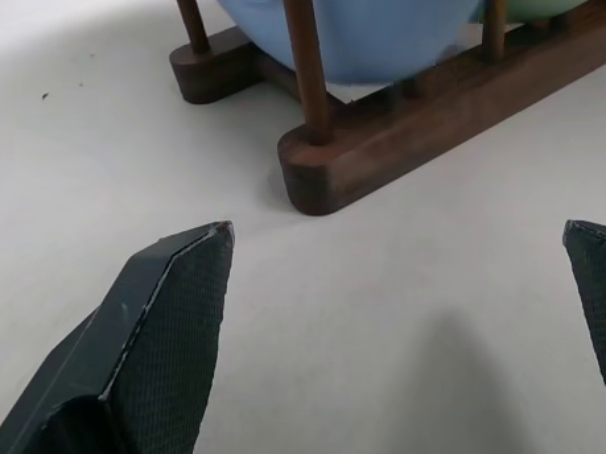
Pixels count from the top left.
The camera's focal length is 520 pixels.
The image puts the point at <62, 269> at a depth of 0.157 metres.
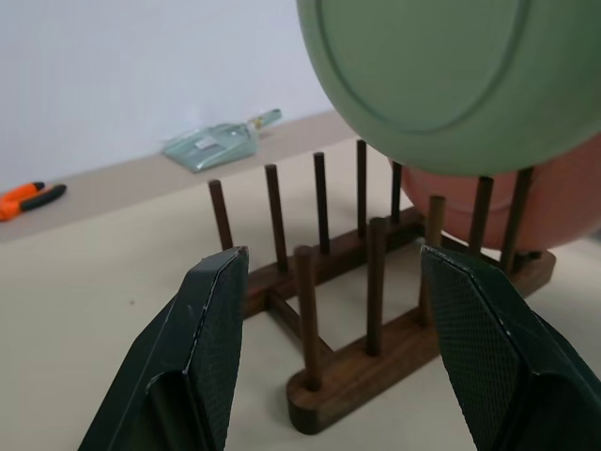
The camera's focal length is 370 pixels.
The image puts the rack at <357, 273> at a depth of 0.284 metres.
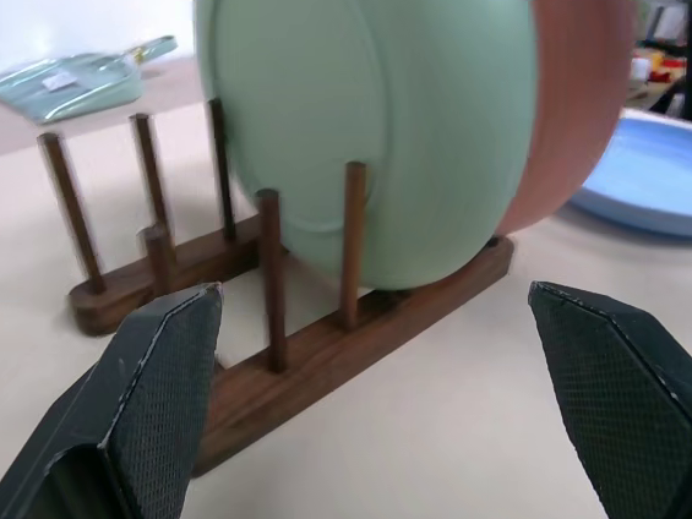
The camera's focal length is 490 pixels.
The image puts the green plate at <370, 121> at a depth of 0.165 metres.
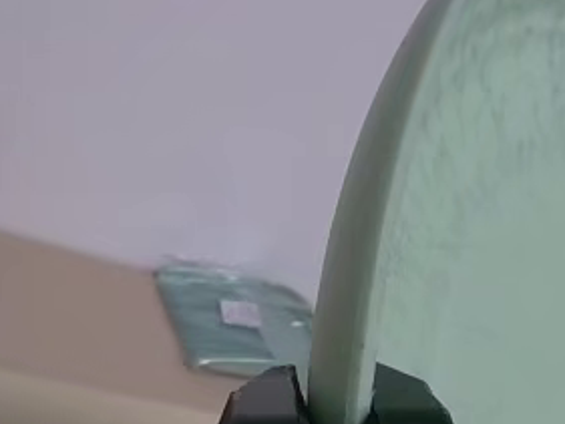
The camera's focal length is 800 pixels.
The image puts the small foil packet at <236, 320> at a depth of 0.579 metres.
